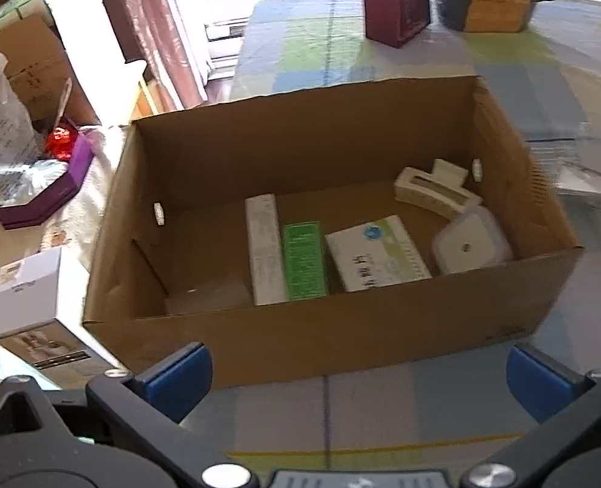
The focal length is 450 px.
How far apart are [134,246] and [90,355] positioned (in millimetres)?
360

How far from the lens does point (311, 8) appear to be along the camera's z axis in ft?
2.426

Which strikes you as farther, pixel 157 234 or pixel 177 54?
pixel 177 54

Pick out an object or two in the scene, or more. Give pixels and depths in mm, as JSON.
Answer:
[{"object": "green carton", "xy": [303, 260], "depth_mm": 360}, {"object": "cream hair clip", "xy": [434, 187], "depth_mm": 434}, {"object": "white square case", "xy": [470, 245], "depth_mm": 363}, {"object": "white medicine box", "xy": [377, 254], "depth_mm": 389}, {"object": "long white carton", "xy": [264, 248], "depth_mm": 390}, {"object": "open cardboard box", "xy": [333, 336], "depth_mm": 297}]

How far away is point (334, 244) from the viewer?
1.319ft

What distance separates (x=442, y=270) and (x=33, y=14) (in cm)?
107.4

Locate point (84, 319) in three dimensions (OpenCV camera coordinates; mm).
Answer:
(-140, 48, 266)

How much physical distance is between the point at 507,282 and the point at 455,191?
0.174m

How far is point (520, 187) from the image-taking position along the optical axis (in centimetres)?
32.6

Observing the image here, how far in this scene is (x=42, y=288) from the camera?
563mm

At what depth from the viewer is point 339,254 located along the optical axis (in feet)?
1.296

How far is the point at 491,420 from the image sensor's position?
312mm

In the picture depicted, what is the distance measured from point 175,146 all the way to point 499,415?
1.208ft

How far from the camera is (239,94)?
602 millimetres

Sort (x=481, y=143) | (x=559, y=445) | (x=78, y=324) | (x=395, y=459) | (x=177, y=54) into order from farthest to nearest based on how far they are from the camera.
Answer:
(x=177, y=54) → (x=78, y=324) → (x=481, y=143) → (x=395, y=459) → (x=559, y=445)

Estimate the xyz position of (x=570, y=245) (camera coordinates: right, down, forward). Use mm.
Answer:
(175, 2, 257)

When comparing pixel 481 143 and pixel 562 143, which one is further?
pixel 562 143

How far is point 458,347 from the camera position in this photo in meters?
0.341
